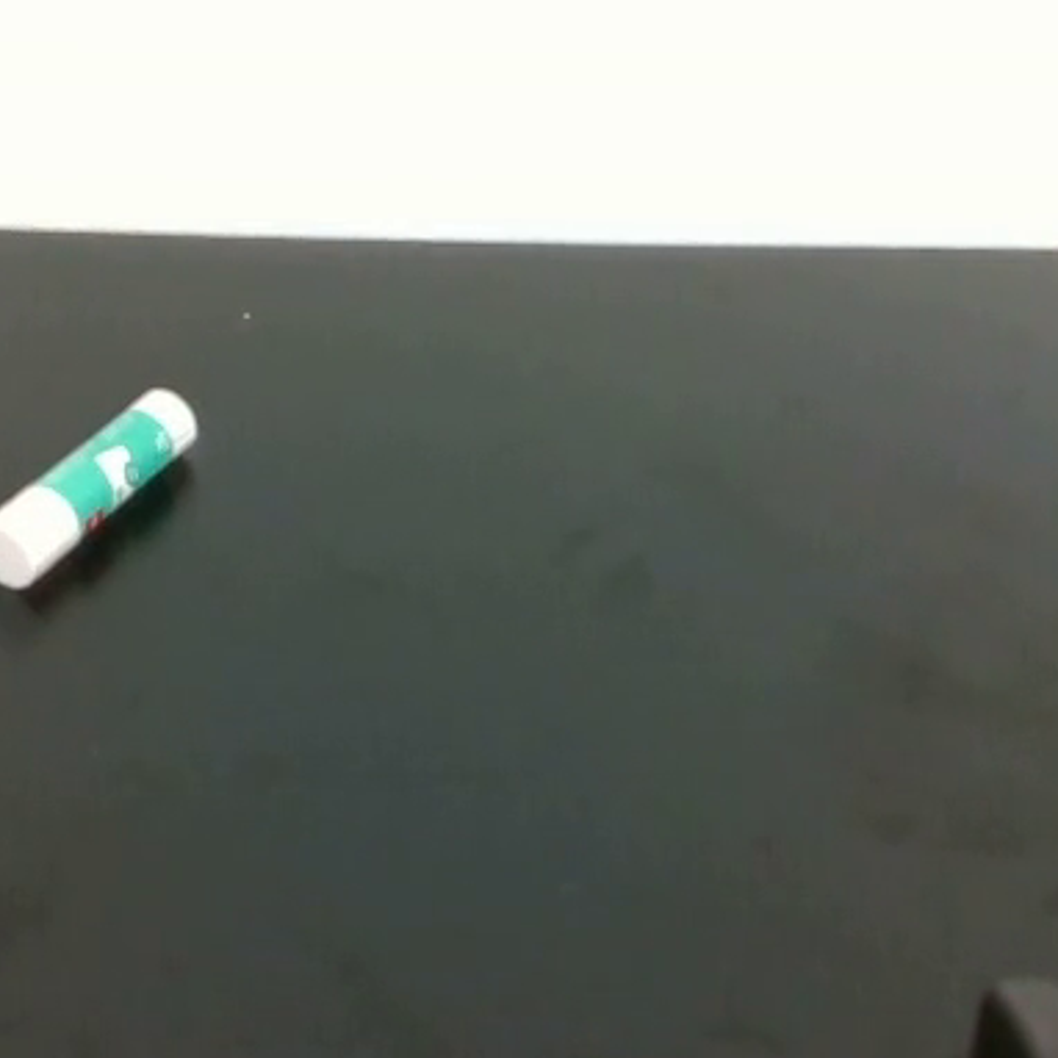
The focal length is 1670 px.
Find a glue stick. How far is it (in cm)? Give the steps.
Pixel: (65, 505)
Edge pixels: (63, 460), (106, 514)
Size in pixels = √((106 − 63)² + (514 − 460)²) = 69 px
Physical size ≈ 1.8 cm
Depth = focal length × physical size ÷ size in pixels = 1670 × 1.8 ÷ 69 = 43.6 cm
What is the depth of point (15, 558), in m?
0.424
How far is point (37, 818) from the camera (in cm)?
37.1
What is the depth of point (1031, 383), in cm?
54.3
